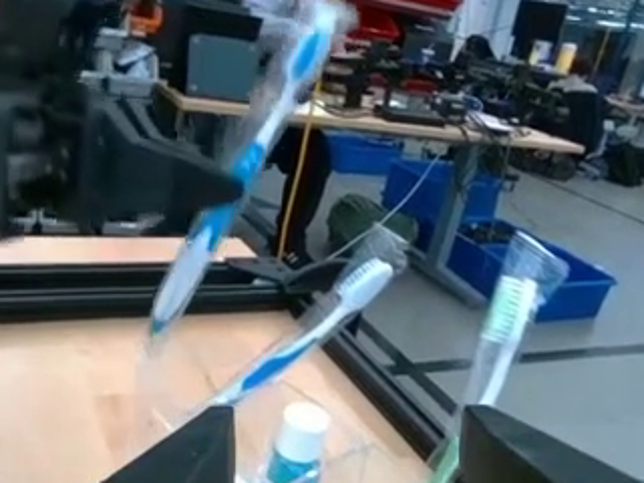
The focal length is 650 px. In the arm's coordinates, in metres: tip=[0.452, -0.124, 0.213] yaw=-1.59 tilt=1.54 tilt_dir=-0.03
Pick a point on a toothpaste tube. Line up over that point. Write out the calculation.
Toothpaste tube: at (286, 481)
Going straight down, the gripper lands: below the picture
Gap right in the picture ≈ 0.012 m
Gap up in the picture ≈ 0.169 m
Picture right, in the arm's axes = (cos(yaw), sin(yaw)) = (cos(-1.59), sin(-1.59)) = (-0.019, -1.000)
Picture up, in the arm's axes = (-sin(yaw), cos(yaw)) = (1.000, -0.019)
Move = gap right × picture right + gap up × picture up = 0.012 × (-0.019, -1.000) + 0.169 × (1.000, -0.019) = (0.169, -0.015) m
Goal = tip + move = (0.452, -0.124) + (0.169, -0.015) = (0.621, -0.139) m
Distance to move = √(0.169² + (-0.015)²) = 0.170 m
Lined up already (within 0.02 m)? 0.170 ≥ 0.02, so no
